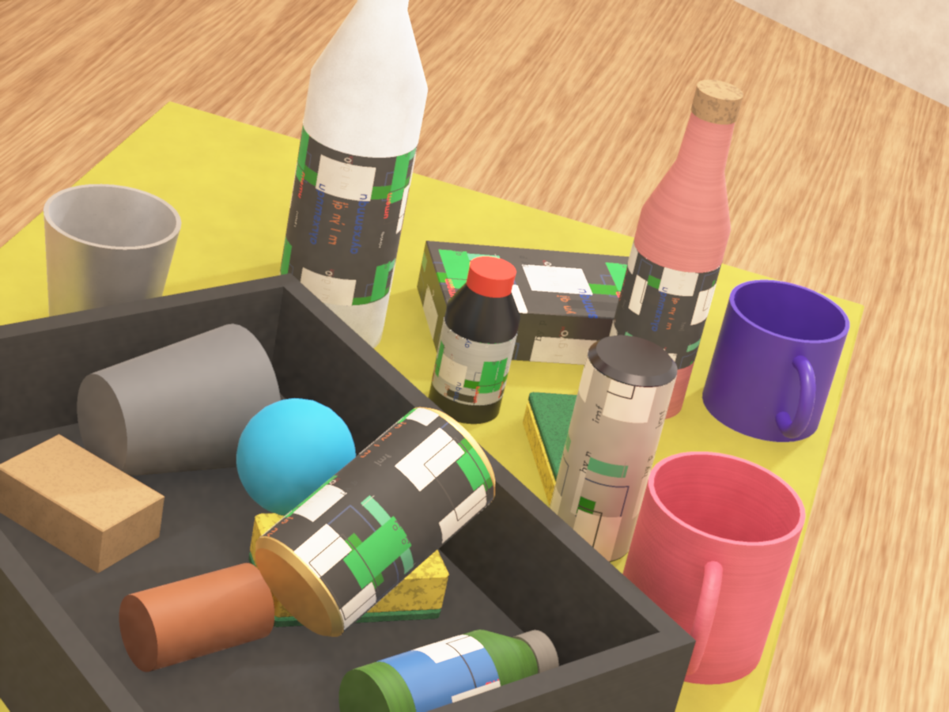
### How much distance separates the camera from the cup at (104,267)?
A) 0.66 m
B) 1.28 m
B

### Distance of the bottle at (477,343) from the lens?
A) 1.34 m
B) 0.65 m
A

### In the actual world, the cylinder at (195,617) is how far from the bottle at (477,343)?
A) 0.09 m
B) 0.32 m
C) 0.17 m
B

